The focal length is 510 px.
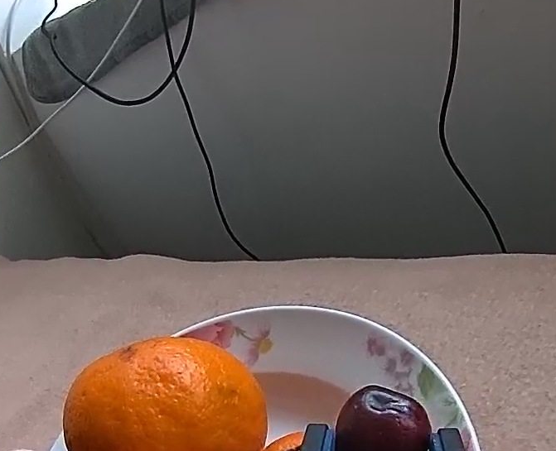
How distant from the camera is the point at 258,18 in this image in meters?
0.36

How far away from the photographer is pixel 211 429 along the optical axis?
144 mm

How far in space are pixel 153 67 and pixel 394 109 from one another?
0.709 ft

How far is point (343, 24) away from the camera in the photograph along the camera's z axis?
13.35 inches

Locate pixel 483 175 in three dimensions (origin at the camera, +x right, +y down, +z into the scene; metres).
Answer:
(0.149, -0.040, 0.354)

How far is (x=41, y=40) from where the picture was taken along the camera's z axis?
18.98 inches

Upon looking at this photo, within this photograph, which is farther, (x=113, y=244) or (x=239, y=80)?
(x=113, y=244)

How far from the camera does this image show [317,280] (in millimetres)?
272

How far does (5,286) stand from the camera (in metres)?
0.44

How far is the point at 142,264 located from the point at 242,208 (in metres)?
0.14

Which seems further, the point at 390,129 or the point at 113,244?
the point at 113,244

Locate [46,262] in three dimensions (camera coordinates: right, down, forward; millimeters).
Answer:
(-217, 26, 441)

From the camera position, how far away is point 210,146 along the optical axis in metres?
0.45

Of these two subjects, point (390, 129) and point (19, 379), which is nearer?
point (19, 379)

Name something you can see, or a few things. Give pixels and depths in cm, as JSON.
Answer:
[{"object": "plate", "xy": [440, 387], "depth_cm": 15.0}]

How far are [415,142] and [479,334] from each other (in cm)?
19.9

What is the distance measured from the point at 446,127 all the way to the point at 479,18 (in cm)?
8.5

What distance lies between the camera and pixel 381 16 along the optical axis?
325mm
